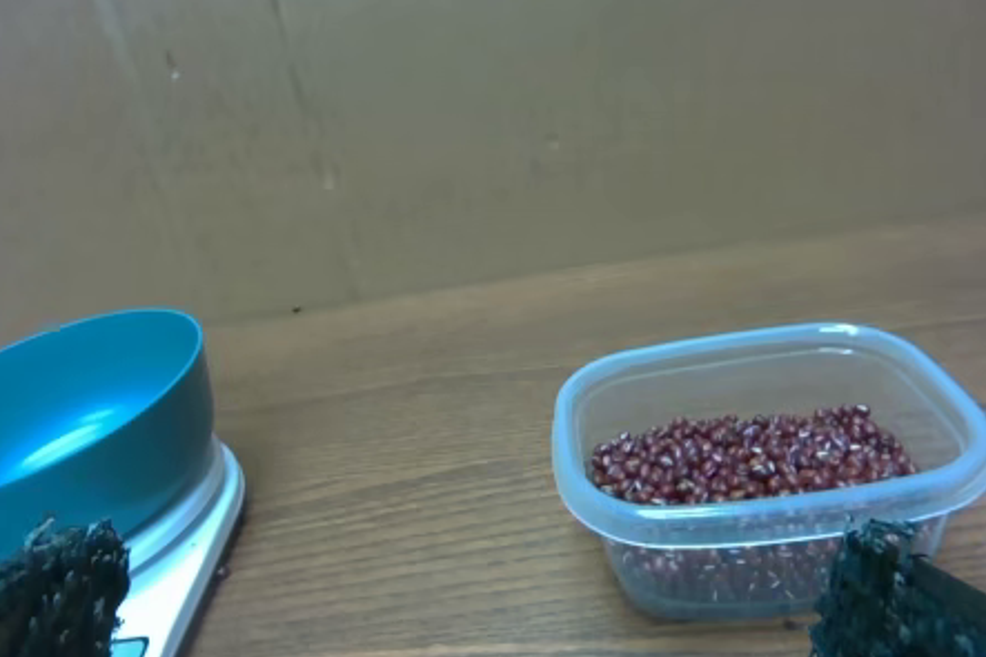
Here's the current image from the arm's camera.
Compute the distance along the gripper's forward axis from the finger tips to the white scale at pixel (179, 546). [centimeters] 20.1 cm in the pointing direction.
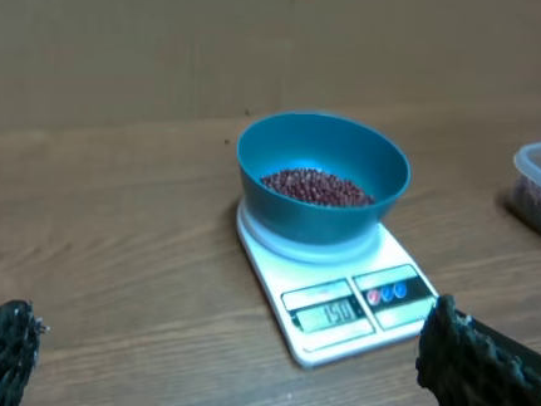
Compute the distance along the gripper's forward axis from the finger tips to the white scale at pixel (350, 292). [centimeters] 21.7 cm in the pointing direction.
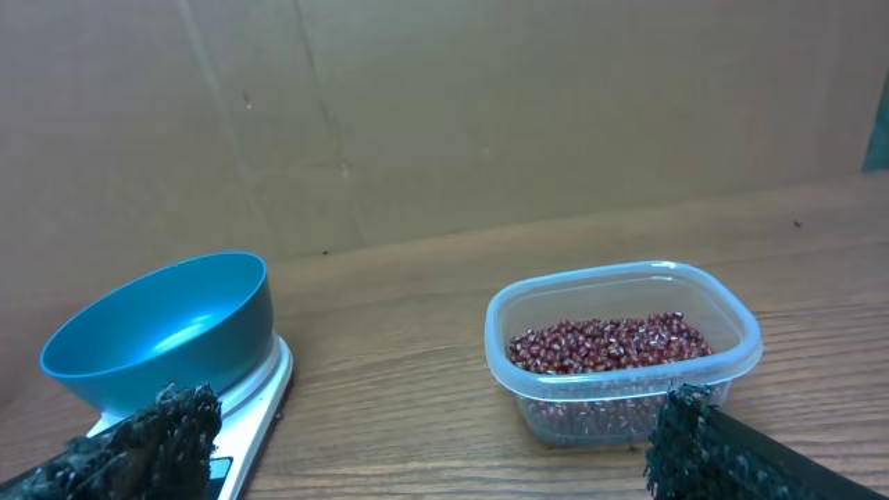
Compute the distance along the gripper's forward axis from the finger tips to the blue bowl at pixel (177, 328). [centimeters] 28.3 cm in the pointing direction.
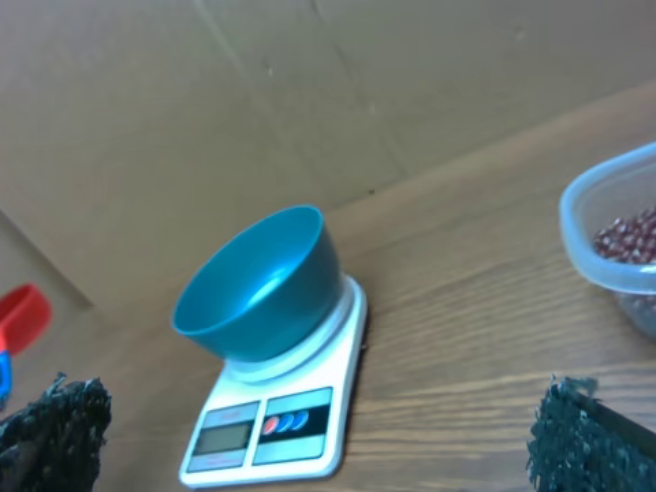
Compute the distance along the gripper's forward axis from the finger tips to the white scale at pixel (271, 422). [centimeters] 18.8 cm in the pointing direction.
